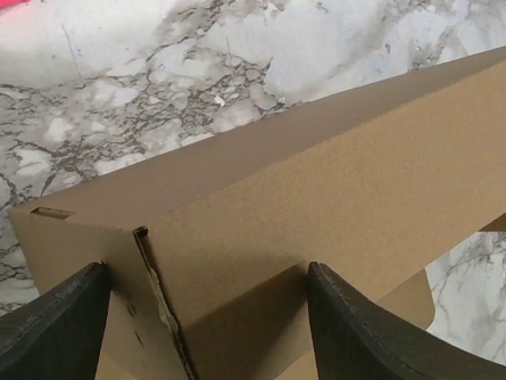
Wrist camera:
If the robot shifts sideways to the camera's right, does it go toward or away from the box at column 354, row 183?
toward
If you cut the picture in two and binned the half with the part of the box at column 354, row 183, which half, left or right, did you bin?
right
